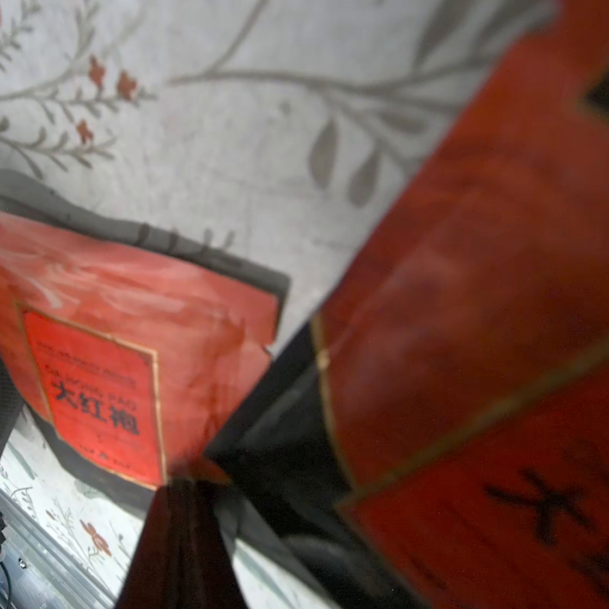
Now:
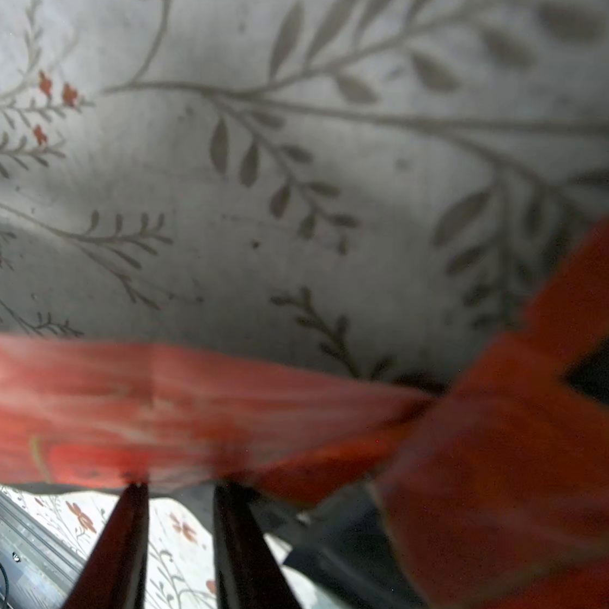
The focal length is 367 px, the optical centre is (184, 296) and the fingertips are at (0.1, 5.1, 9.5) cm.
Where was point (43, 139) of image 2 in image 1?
[88, 137]
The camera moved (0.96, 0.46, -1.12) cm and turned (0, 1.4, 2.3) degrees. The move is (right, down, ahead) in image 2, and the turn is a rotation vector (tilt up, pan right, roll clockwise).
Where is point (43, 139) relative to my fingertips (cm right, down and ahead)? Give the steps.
Same point in image 1: (88, 137)
Lens distortion: small
With the camera's turn undone = (88, 137) rotated by (0, -1.4, -2.3) degrees = (72, 140)
Disparity in x = 72 - 43 = 29 px
Pixels from centre = 72 - 184 = -112 px
Depth = (focal length · move right - pixels from centre · move ahead) / disparity = (367 · 0.96 - (-112) · (-1.12)) / 29 = (352.32 - 125.44) / 29 = 226.88 / 29 = 7.8 cm
Right of the camera ≈ -3.0 cm
Down from the camera ≈ -3.1 cm
From the fingertips = (right, down, depth) - fingertips = (-3.0, -3.1, 7.8) - (0.1, 5.1, 9.5) = (-3.1, -8.2, -1.7) cm
Between the fingers? no
